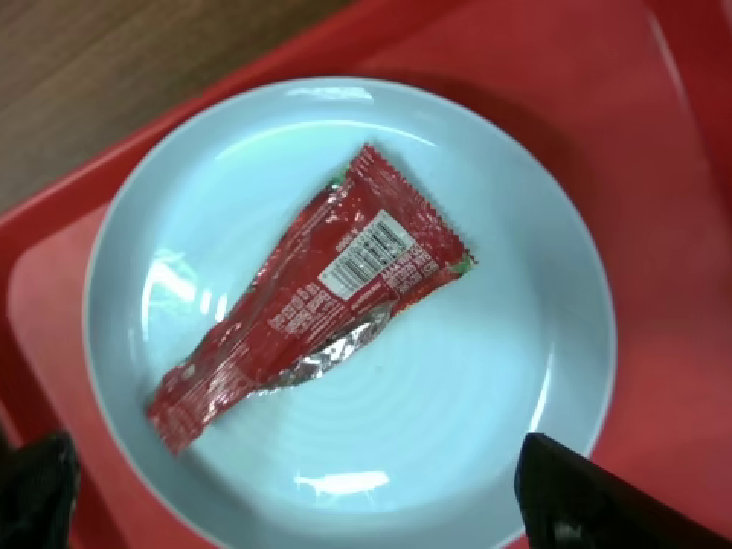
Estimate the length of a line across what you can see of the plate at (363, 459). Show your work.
Real size: about 18.2 cm
Opposite edges: (86, 313), (612, 313)
Apparent size = 612 - 86 = 526 px
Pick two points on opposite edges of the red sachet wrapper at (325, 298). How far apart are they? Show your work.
Real size: about 13.6 cm
Opposite edges: (172, 451), (425, 199)
Apparent size = sqrt((425 - 172)^2 + (451 - 199)^2) = 357 px
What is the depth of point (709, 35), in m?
0.140
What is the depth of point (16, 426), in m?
0.218
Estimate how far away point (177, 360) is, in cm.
20.2
